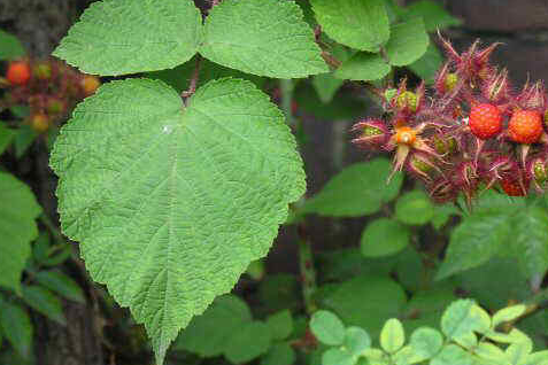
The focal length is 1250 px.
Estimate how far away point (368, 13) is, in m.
0.485
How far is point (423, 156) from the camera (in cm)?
44.2
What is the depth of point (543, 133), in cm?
43.6
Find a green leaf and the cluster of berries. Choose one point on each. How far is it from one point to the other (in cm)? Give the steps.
Green leaf: at (175, 192), depth ≈ 44.3 cm
Cluster of berries: at (475, 131), depth ≈ 43.5 cm
Gap in the image plane ≈ 10.8 cm
Depth gap = 44.3 − 43.5 = 0.8 cm
Distance = √(gap in the image plane² + depth gap²) = √(10.8² + 0.8²) = 10.8 cm
